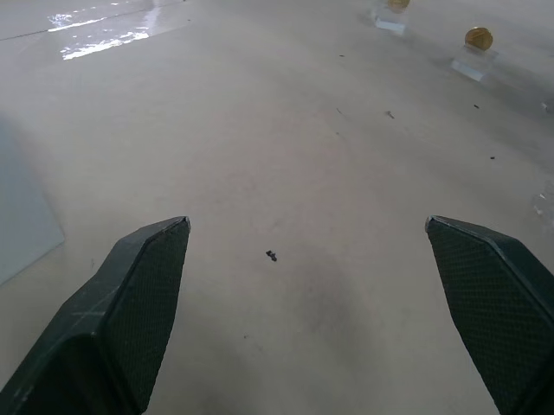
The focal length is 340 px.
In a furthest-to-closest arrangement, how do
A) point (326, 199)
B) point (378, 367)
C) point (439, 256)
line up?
point (326, 199)
point (378, 367)
point (439, 256)

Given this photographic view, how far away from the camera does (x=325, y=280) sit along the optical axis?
5.91 inches

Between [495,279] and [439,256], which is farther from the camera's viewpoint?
[439,256]

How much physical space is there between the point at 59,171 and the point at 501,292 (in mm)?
181

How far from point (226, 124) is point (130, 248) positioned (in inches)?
5.94

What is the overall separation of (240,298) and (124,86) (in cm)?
16.4

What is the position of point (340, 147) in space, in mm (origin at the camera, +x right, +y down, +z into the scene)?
(39, -39, 214)

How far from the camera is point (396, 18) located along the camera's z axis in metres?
0.376

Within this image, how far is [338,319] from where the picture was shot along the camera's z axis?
0.139 m

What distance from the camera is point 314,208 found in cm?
17.7

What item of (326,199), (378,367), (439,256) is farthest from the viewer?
(326,199)

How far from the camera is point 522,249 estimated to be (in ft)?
0.229

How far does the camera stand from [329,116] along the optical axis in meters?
0.233

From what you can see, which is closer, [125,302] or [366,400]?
[125,302]

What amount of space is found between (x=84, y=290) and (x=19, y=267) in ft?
0.312

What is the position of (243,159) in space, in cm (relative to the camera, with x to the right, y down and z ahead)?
(-1.9, -2.8, 19.2)

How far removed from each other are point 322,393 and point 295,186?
0.102m

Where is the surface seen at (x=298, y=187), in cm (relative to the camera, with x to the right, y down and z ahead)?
(1.1, -1.2, 18.5)

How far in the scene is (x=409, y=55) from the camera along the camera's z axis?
12.76 inches

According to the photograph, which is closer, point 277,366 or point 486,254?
point 486,254

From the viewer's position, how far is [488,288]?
7.2 cm

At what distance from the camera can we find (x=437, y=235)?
0.096 m

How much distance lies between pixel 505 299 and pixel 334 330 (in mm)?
78
